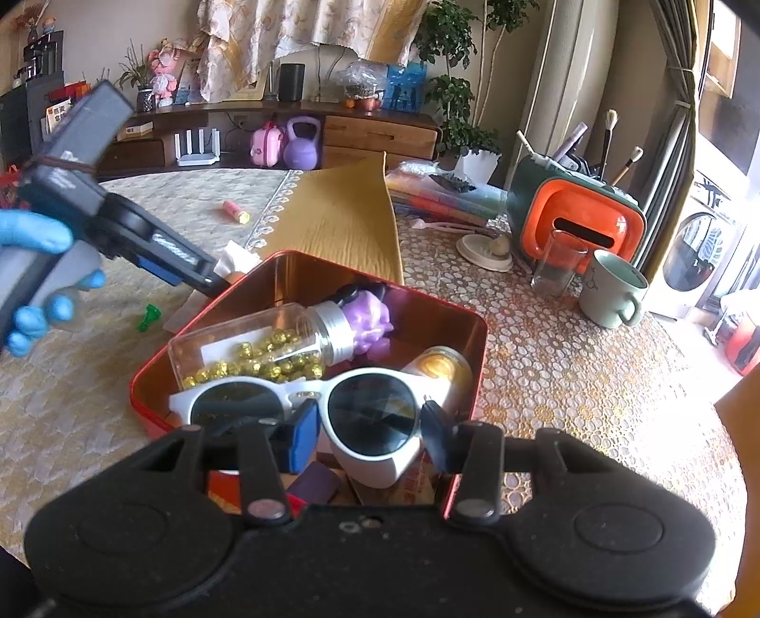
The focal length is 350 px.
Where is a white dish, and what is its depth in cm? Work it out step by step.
Position in the image: (485, 250)
Endpoints: (459, 239), (512, 266)
Apparent span = sqrt((512 - 459)**2 + (266 - 239)**2) = 59 px
Actual span ~ 8.2 cm
Depth = focal length * actual span / apparent span = 350 * 8.2 / 59 = 48.6 cm
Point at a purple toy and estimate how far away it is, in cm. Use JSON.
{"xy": [368, 319], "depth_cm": 25.6}
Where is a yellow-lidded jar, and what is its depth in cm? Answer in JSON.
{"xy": [437, 366], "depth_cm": 22.5}
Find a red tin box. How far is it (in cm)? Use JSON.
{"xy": [304, 266], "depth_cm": 29.4}
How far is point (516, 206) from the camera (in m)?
0.48
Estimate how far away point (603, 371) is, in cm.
33.5
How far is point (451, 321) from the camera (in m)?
0.27
